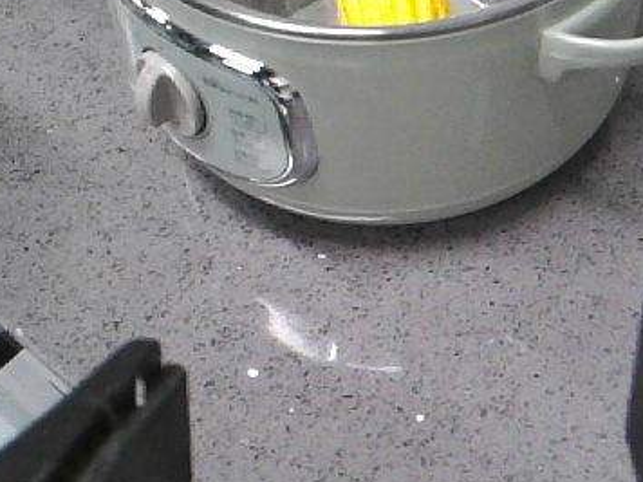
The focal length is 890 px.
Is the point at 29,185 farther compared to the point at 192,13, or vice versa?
the point at 29,185

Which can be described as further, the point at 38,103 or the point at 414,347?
the point at 38,103

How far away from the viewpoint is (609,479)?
349 millimetres

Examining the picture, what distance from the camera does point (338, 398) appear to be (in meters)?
0.379

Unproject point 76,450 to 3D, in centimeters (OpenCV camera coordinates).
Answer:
(-2.3, 2.0, 9.0)

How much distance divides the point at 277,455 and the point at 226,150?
124 millimetres

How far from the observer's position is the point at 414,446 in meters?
0.364

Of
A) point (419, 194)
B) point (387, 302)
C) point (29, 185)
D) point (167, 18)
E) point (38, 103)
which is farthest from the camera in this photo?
point (38, 103)

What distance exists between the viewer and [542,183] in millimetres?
430

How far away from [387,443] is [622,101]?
0.220 metres

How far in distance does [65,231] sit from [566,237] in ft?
0.783

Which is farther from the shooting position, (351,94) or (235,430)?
(235,430)

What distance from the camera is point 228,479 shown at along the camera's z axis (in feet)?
1.199

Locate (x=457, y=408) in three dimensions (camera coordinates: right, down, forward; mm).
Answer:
(56, 68, 371)

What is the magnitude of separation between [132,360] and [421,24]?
0.227 meters

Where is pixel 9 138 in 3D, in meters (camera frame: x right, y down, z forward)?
(-0.163, -0.055, 0.479)

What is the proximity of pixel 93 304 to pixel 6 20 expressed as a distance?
8.38 inches

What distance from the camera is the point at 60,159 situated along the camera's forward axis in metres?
0.467

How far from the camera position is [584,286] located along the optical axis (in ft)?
1.300

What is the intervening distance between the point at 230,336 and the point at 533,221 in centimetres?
15.0

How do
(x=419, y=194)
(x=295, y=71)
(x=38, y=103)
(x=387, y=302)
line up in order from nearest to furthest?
(x=295, y=71) < (x=419, y=194) < (x=387, y=302) < (x=38, y=103)

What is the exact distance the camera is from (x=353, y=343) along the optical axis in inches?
15.44

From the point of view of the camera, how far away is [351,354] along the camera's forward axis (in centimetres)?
38.9
